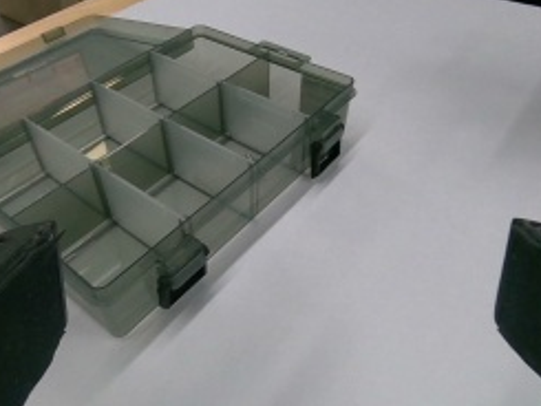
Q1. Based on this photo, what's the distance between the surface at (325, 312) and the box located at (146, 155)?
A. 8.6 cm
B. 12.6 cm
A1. B

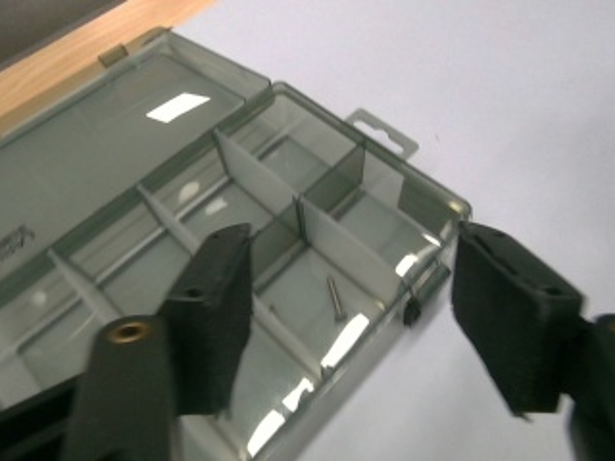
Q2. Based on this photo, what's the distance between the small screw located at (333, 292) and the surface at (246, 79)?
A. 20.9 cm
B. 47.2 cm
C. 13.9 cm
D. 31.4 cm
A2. C

